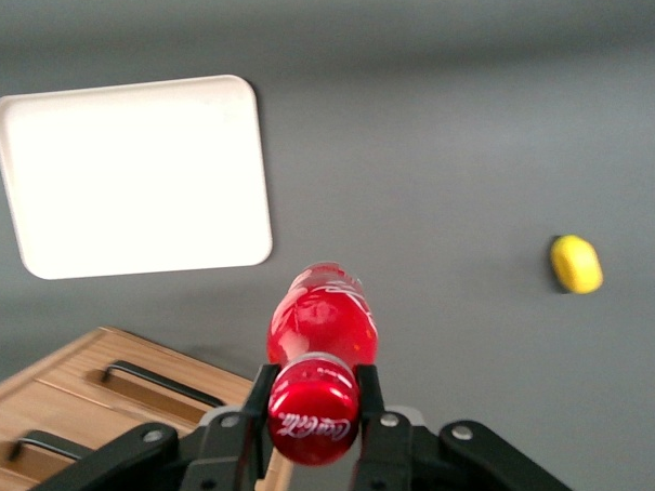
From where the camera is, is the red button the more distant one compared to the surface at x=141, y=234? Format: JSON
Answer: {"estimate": null}
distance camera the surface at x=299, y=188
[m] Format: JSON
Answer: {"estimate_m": 0.588}
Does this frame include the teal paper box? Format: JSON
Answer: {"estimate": false}
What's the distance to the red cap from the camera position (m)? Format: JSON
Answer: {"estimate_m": 0.109}
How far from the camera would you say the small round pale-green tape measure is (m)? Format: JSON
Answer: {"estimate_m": null}
